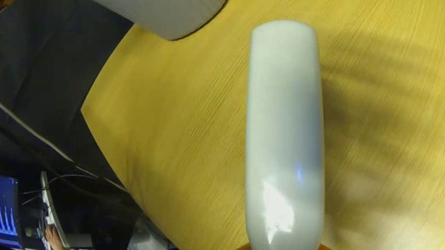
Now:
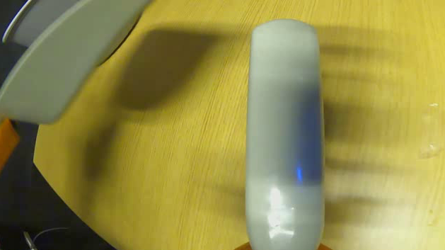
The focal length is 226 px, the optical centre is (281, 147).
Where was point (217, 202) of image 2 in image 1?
hidden
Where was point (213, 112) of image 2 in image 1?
hidden
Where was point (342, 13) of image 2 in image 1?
[431, 55]
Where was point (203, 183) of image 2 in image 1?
hidden
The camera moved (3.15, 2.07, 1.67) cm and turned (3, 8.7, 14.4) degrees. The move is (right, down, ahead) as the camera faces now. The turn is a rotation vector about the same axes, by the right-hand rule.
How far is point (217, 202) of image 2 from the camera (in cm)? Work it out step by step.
Same point in image 1: hidden, so can't triangulate
Estimated depth ≈ 18.5 cm
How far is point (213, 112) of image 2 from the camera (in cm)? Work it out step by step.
Same point in image 1: hidden, so can't triangulate
Estimated depth ≈ 19.2 cm
